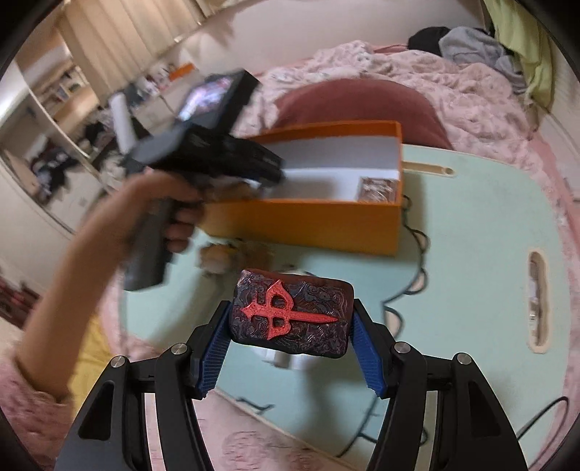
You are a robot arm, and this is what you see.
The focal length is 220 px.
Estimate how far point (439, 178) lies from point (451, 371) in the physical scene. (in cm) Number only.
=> 23.4
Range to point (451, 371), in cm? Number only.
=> 5.8
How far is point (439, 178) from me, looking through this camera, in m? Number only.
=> 0.214
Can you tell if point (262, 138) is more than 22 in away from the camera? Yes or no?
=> No
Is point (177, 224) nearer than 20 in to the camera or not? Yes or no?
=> Yes
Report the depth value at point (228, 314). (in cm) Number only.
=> 10.2
